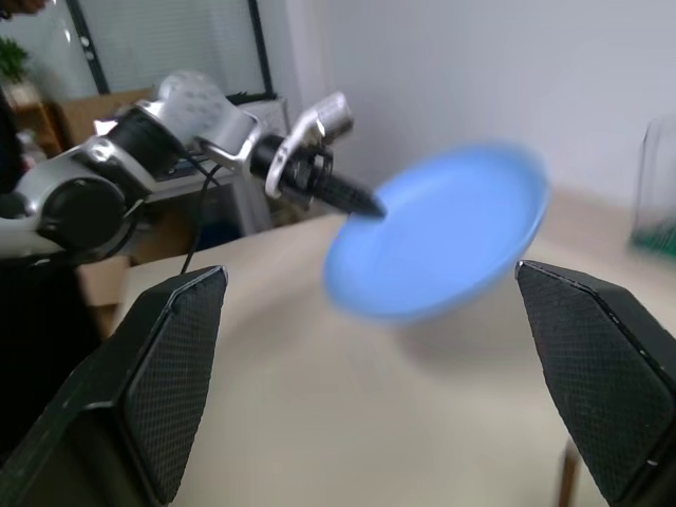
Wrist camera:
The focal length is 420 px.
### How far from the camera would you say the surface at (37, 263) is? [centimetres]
34

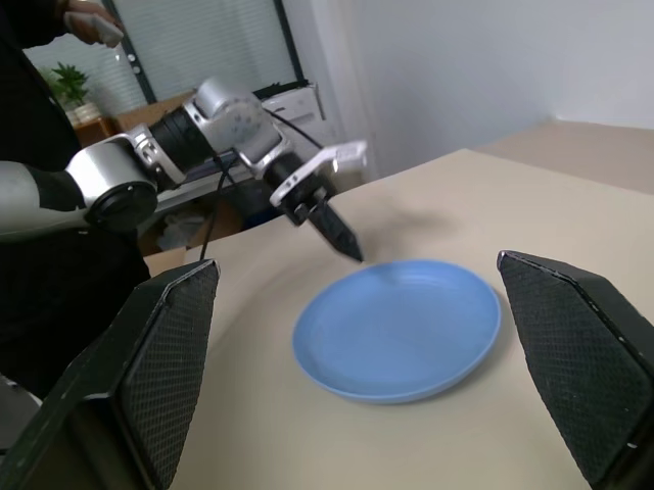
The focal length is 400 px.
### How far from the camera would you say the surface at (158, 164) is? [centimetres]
40

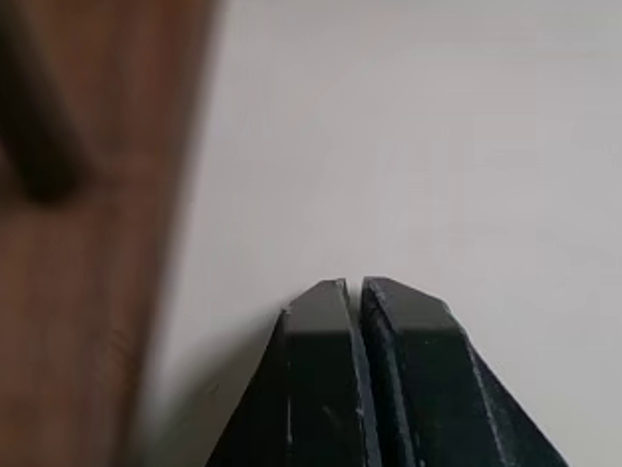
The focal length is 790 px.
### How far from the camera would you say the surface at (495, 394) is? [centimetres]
7

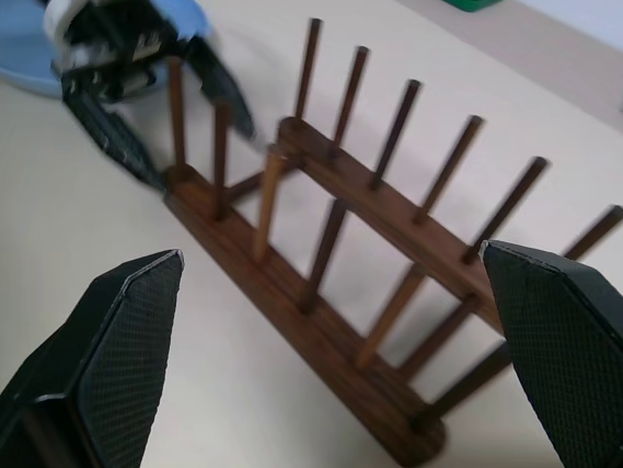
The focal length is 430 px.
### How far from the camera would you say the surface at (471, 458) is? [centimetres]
21

